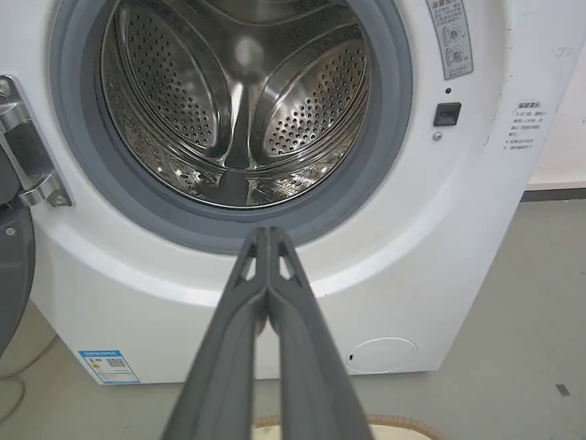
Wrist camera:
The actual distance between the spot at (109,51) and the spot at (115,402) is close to 23.0 in.
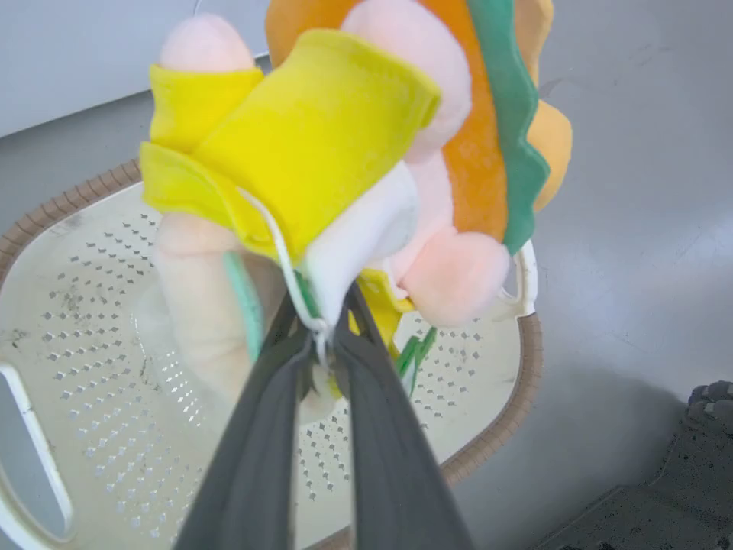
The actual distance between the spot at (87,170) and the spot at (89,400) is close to 9.1 in.
